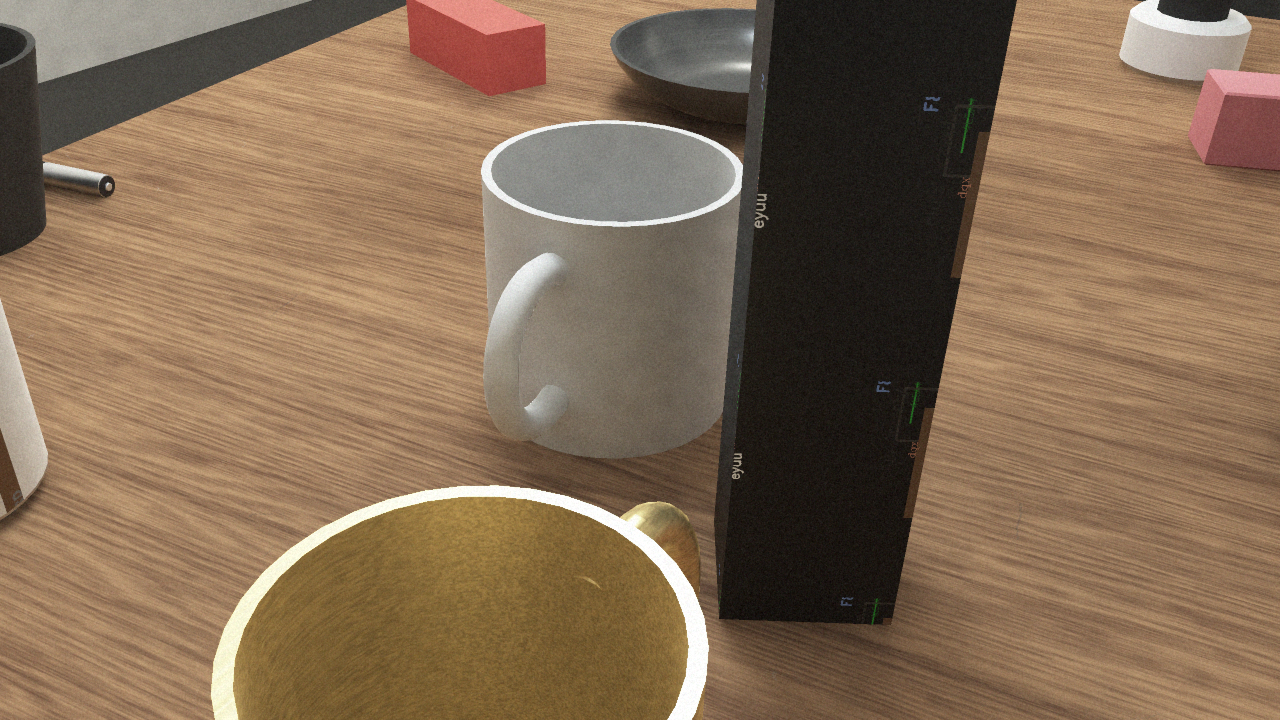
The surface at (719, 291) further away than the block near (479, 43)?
no
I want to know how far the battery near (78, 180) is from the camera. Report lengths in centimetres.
52.2 cm
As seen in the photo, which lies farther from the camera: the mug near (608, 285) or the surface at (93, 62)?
the surface at (93, 62)
